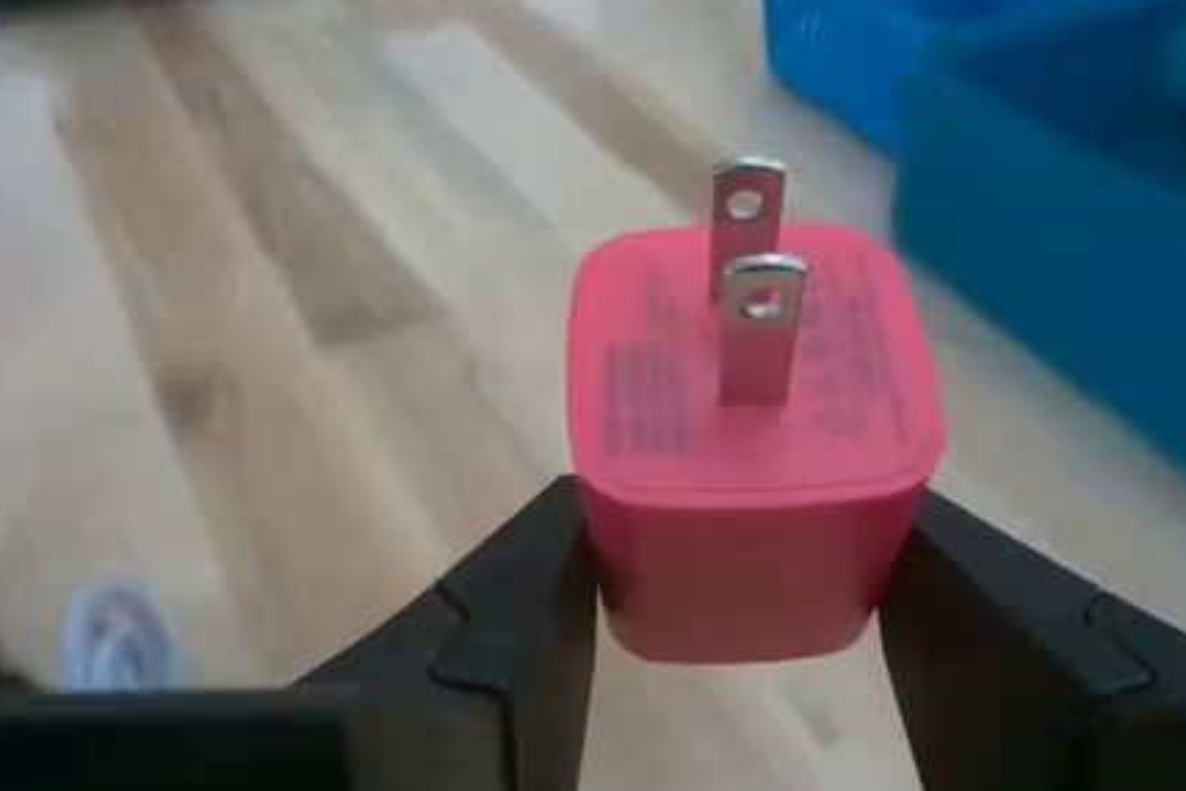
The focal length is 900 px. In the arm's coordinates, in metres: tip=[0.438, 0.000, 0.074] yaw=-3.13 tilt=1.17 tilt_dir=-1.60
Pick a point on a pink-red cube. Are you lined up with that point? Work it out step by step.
Pink-red cube: pixel (745, 441)
Where the gripper would land if lowered vertically: (736, 507)
Offset right in the image ≈ -0.004 m
Offset up in the image ≈ -0.014 m (measured parallel to the ground, though from here the point appears above the landing spot)
Image right, in the arm's axes = (cos(yaw), sin(yaw)) = (cos(-3.13), sin(-3.13)) = (-1.000, -0.012)
Image up, in the arm's axes = (-sin(yaw), cos(yaw)) = (0.012, -1.000)
Move = offset right · image right + offset up · image up = -0.004 · (-1.000, -0.012) + (-0.014) · (0.012, -1.000) = (0.004, 0.014) m
Target = tip + move = (0.438, 0.000) + (0.004, 0.014) = (0.442, 0.014) m
Distance to move = √(0.004² + 0.014²) = 0.015 m
Lined up (within 0.02 m)? 0.015 < 0.02, so yes
